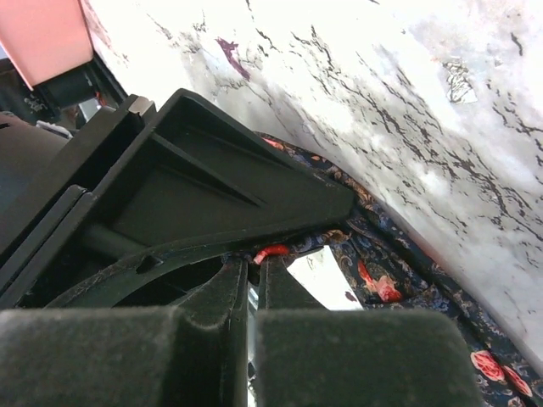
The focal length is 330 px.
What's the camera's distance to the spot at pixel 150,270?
0.105 metres.

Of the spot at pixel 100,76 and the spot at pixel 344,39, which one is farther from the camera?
The spot at pixel 100,76.

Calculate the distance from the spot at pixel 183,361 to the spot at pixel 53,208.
0.083 metres.

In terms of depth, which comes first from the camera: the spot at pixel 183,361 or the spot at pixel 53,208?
The spot at pixel 183,361.

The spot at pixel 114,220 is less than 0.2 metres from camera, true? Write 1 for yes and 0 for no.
1

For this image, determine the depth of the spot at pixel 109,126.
0.119 metres.

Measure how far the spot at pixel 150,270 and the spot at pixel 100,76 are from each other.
0.413 metres.

